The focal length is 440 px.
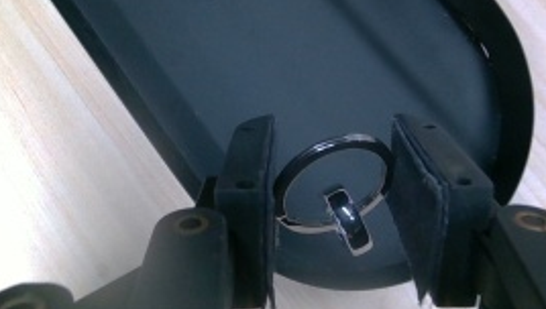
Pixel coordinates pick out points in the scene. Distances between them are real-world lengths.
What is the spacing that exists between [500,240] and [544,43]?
0.190 m

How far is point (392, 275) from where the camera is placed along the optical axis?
195mm

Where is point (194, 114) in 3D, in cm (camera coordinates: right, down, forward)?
(-3.8, -2.0, 21.7)

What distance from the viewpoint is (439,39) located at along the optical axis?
21.2cm

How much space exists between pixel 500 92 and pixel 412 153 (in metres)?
0.145

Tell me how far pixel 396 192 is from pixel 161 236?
0.060 meters

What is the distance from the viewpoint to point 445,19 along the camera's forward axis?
0.212 metres

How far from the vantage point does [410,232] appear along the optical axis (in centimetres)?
9.3

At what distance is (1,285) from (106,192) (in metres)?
0.065

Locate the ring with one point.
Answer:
[333,188]

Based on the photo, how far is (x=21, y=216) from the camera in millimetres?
218

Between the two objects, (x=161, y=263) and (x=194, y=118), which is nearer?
(x=161, y=263)

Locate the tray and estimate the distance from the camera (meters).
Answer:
(170, 5), 0.221 meters

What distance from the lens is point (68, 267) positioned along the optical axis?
0.215 metres

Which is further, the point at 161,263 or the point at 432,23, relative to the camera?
the point at 432,23

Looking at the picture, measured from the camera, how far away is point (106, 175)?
8.57 inches

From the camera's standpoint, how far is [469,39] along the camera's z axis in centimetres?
21.1

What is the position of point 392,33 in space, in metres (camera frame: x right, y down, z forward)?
(0.059, -0.060, 0.214)
